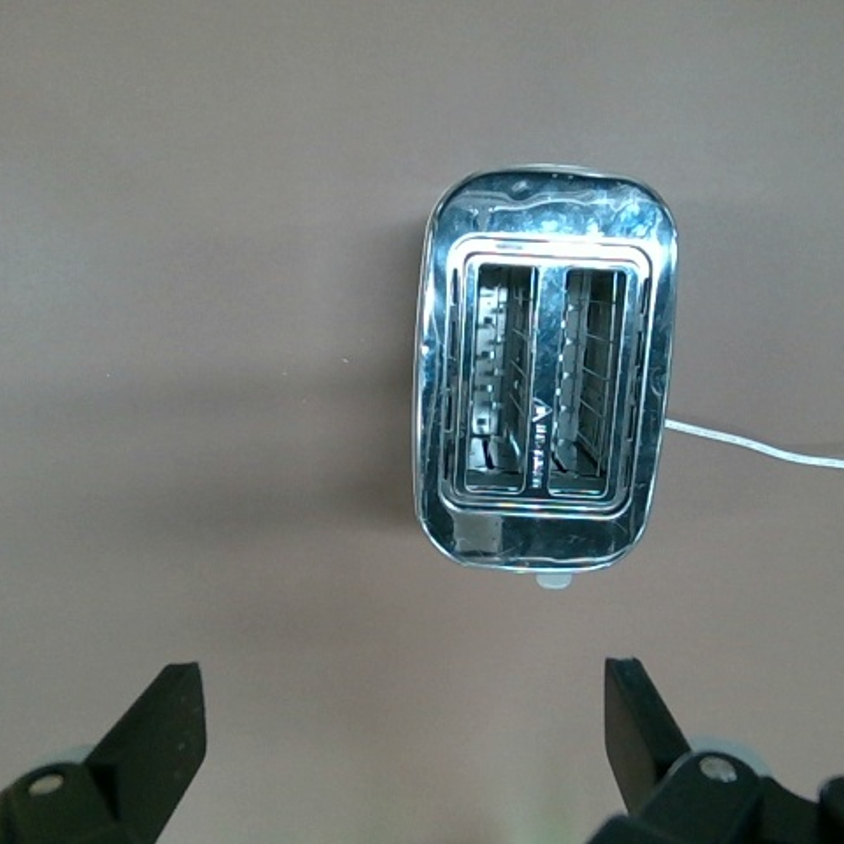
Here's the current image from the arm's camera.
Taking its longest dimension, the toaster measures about 245 millimeters.
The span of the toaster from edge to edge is 154 millimeters.
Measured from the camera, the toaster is 415 millimeters away.
